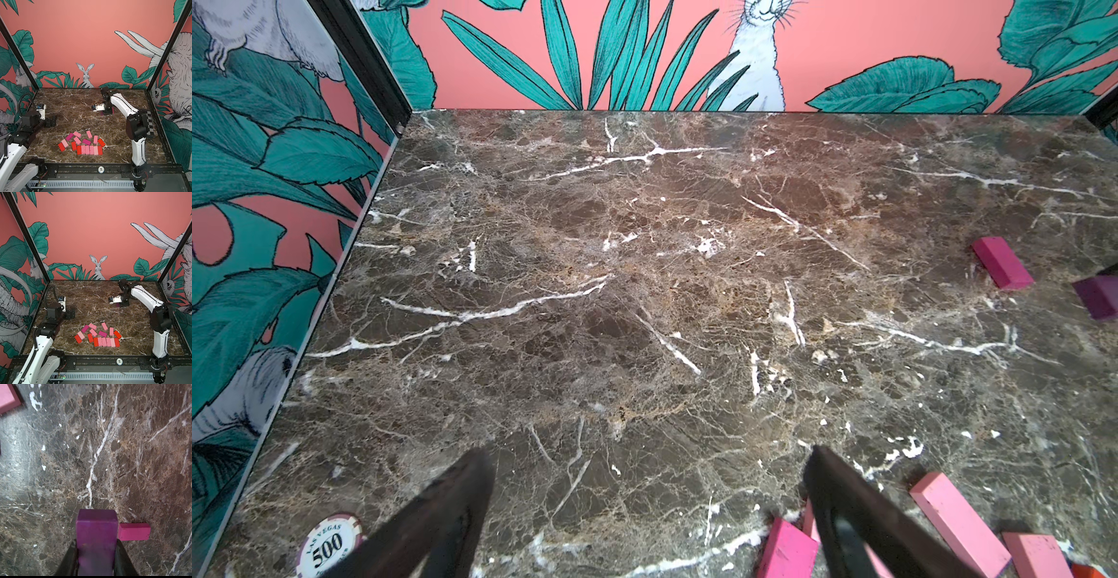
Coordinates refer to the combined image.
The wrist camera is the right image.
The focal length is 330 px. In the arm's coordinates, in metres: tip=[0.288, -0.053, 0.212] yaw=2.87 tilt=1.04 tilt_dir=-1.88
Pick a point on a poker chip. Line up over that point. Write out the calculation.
Poker chip: pixel (329, 543)
Going straight down, the gripper lands at: (631, 487)
Error right in the picture ≈ -0.216 m
Error up in the picture ≈ -0.032 m
Picture right, in the arm's axes = (cos(yaw), sin(yaw)) = (cos(2.87), sin(2.87)) = (-0.963, 0.268)
Picture up, in the arm's axes = (-sin(yaw), cos(yaw)) = (-0.268, -0.963)
Move = error right * picture right + error up * picture up = -0.216 * (-0.963, 0.268) + (-0.032) * (-0.268, -0.963) = (0.217, -0.027) m
Target = tip + move = (0.288, -0.053) + (0.217, -0.027) = (0.505, -0.080) m
Distance to move = sqrt(0.217^2 + (-0.027)^2) = 0.219 m
Lined up before moving (within 0.02 m)? 0.219 >= 0.02, so no
